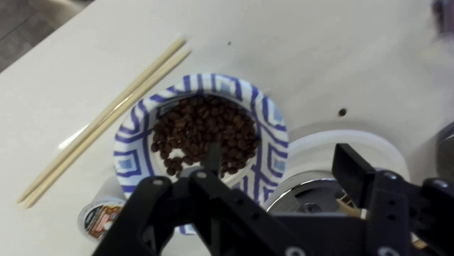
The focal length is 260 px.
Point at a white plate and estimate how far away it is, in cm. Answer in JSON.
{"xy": [337, 136], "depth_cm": 26.5}
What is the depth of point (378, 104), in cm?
27.5
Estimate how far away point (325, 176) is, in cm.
29.9
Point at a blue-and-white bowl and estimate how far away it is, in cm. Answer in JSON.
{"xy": [122, 147], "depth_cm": 20.9}
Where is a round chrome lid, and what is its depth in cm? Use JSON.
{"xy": [308, 192], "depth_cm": 30.4}
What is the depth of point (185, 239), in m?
0.310
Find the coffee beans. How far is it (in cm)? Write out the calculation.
Position in the image: (209, 124)
Endpoints: (154, 134), (258, 137)
Span in pixels = sqrt((258 - 154)^2 + (137 - 134)^2) = 104 px
Real span ≈ 9.7 cm
Depth = focal length * real span / span in pixels = 260 * 9.7 / 104 = 24.2 cm
